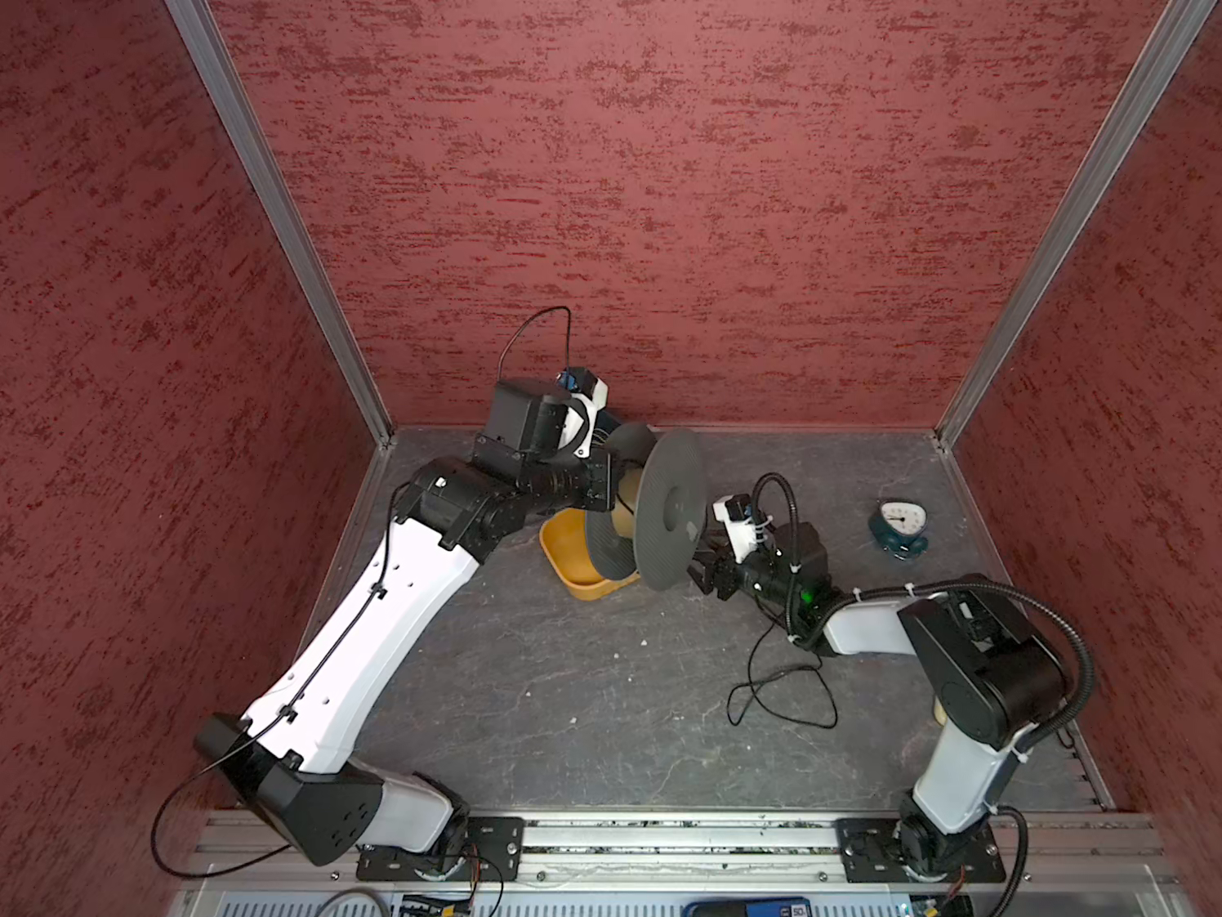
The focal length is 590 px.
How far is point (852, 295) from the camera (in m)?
1.016
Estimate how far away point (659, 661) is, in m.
0.929
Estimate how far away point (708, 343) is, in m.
1.094
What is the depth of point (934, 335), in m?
1.086
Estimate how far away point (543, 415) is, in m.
0.512
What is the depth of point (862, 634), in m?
0.661
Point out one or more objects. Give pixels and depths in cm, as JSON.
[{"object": "teal kitchen scale", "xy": [898, 525], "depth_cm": 104.1}]
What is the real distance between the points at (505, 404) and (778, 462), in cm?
80.9
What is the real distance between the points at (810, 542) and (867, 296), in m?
0.509
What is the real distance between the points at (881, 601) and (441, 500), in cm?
45.8
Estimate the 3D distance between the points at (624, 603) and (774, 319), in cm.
56.5
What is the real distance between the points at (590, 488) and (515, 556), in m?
0.482
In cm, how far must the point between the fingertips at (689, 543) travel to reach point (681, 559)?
3.9
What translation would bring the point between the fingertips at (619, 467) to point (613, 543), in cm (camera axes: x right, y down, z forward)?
-0.8, 9.2, 0.6
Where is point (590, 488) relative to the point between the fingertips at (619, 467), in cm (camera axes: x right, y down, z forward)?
-2.7, 2.4, -9.5
